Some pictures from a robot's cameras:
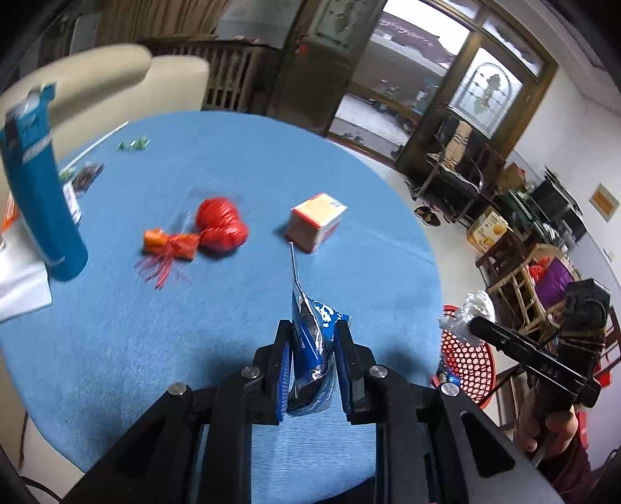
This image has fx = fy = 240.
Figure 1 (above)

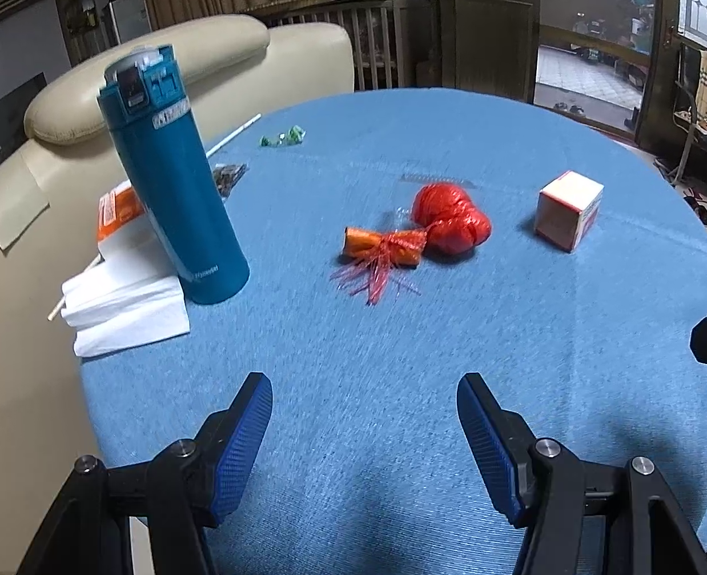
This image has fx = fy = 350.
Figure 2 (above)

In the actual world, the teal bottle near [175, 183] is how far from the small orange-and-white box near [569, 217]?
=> 332 mm
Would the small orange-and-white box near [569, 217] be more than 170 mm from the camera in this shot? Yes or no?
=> yes
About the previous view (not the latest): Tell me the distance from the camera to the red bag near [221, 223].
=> 257 mm
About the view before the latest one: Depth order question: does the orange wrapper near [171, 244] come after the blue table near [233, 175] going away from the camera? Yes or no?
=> no
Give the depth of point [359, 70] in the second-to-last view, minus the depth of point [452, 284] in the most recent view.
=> 1619 mm
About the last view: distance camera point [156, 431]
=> 215 mm
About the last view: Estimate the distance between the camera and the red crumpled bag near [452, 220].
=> 283 mm
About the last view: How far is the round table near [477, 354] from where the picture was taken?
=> 236 mm
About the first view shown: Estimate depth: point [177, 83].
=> 537 mm
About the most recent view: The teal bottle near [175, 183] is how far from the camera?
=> 220 mm
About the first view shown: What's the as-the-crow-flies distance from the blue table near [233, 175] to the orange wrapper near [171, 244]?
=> 214 mm
